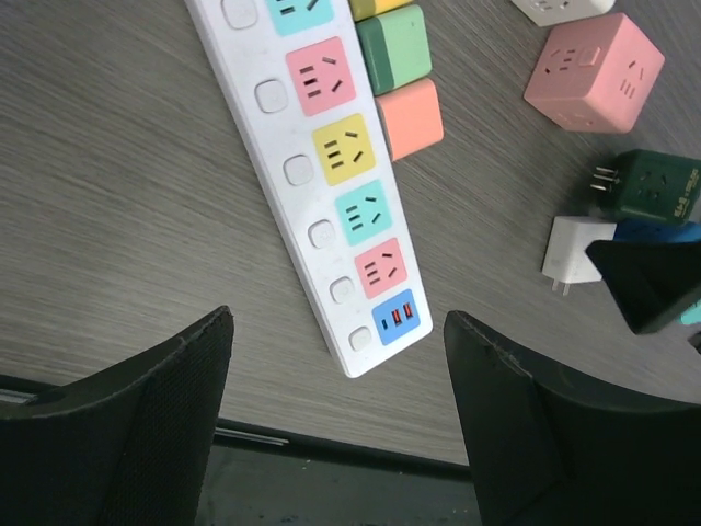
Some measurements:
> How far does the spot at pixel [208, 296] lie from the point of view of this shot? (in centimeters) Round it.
28 centimeters.
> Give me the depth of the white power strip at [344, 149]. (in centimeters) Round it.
25 centimeters.
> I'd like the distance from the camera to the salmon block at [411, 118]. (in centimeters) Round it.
27 centimeters.
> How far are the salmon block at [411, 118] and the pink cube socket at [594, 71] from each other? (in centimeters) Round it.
13 centimeters.
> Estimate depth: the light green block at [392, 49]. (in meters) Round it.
0.25 meters.
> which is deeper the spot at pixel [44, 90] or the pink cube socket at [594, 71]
The pink cube socket at [594, 71].
